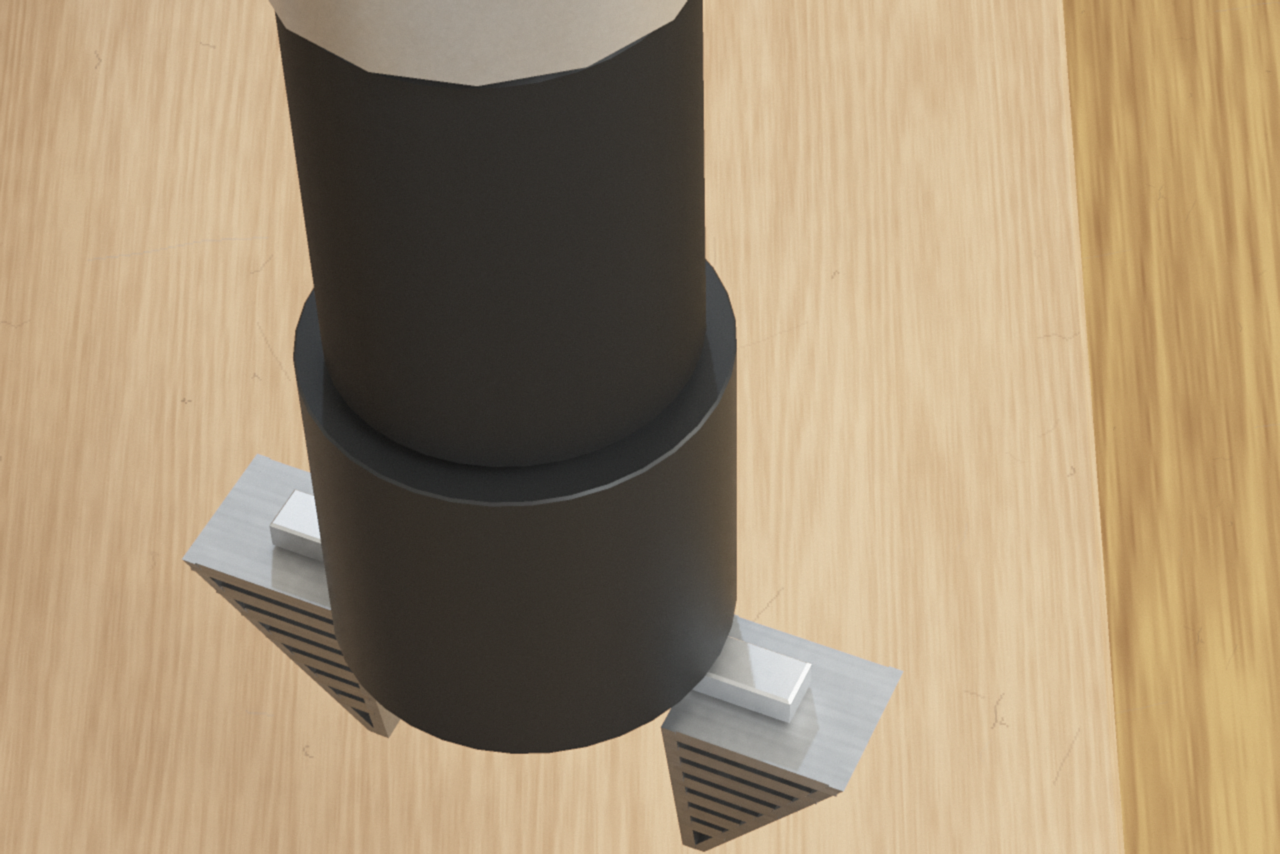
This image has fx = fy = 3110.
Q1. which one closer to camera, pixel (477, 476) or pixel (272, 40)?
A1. Pixel (477, 476).

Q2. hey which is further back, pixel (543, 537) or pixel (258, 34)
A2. Pixel (258, 34).

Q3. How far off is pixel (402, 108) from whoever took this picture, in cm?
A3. 40.4 cm.

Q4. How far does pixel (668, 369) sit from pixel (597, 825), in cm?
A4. 28.6 cm.

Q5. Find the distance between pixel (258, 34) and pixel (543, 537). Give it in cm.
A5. 38.9 cm.

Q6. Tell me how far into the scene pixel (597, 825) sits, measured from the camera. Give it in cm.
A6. 72.2 cm.

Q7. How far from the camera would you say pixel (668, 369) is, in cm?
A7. 45.5 cm.

